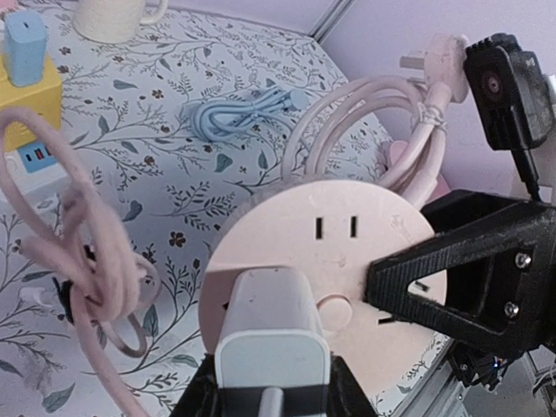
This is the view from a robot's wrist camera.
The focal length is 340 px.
deeper of the white plug at x=272, y=349 and the spot at pixel x=269, y=178 = The spot at pixel x=269, y=178.
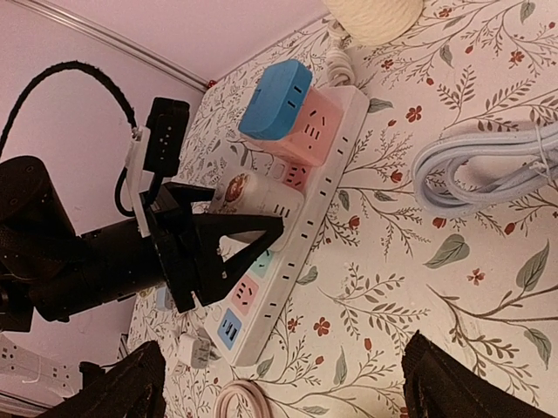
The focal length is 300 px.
deeper of the white power strip at x=327, y=173 and the spot at pixel x=57, y=30 = The spot at pixel x=57, y=30.
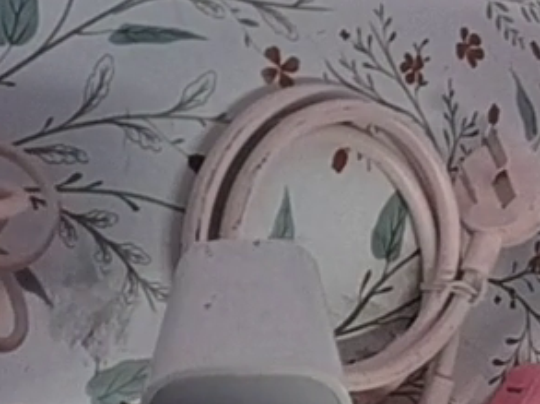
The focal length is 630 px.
deeper of the white block-shaped plug at x=244, y=366 and the spot at pixel x=209, y=87 = The spot at pixel x=209, y=87.
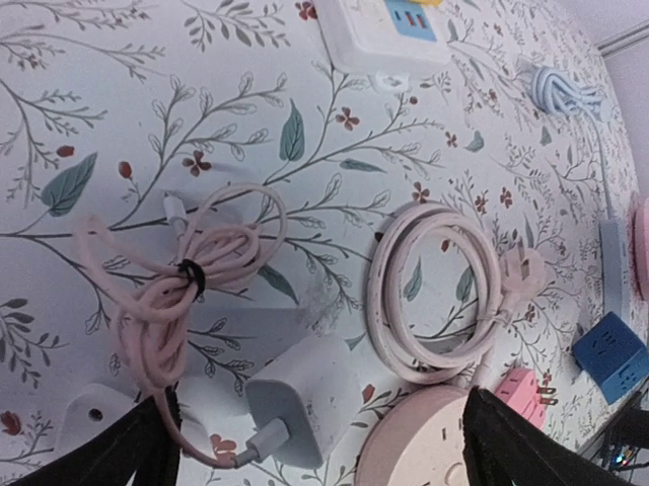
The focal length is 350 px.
deeper of the spot at pixel x=135, y=216 and the spot at pixel x=333, y=89 = The spot at pixel x=333, y=89.
